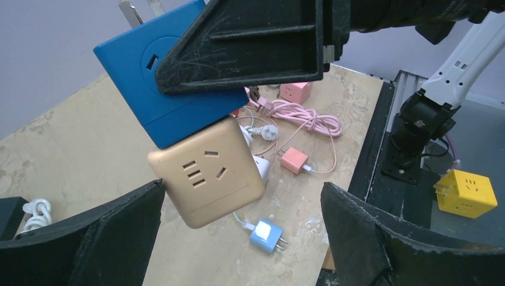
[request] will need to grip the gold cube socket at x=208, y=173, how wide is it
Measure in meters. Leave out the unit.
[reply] 0.054
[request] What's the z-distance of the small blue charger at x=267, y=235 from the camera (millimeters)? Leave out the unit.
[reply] 410
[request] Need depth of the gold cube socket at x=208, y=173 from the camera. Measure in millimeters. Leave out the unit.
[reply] 147
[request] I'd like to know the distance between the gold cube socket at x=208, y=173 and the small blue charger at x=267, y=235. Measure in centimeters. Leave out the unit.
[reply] 29.6
